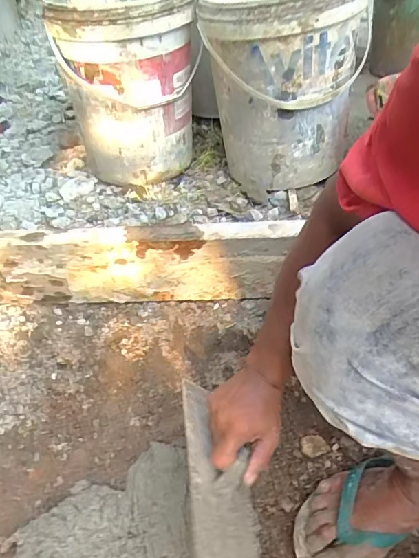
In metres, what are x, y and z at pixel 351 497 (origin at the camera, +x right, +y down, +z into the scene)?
(0.185, 0.285, 0.565)

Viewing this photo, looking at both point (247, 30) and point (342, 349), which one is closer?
point (342, 349)

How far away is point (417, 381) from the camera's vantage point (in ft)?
0.935

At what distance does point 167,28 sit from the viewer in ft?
2.813

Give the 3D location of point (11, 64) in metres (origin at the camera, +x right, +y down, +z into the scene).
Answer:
(-1.051, -1.131, 2.332)

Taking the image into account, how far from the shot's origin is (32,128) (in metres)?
1.540

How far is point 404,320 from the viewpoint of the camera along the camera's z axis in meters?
0.262

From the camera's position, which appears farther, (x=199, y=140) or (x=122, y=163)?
(x=199, y=140)

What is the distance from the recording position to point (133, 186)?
3.499 ft

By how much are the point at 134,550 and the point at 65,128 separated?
1346mm

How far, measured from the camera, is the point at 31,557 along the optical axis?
1.702ft

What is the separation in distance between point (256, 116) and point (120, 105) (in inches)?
11.12

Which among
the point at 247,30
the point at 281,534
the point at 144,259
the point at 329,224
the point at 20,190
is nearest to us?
the point at 329,224

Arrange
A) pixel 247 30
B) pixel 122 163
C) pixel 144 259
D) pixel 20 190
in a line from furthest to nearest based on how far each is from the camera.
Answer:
pixel 20 190 > pixel 122 163 > pixel 247 30 > pixel 144 259

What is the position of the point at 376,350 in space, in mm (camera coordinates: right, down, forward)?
(103, 45, 274)

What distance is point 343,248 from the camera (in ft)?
0.985

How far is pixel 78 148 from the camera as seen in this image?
4.435 feet

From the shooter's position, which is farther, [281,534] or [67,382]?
[67,382]

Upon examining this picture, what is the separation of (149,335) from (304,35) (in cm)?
57.4

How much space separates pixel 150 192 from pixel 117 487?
0.669 m

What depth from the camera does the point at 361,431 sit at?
1.092 feet

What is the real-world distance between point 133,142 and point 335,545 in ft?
2.790

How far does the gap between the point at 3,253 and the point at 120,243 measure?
19.3 centimetres
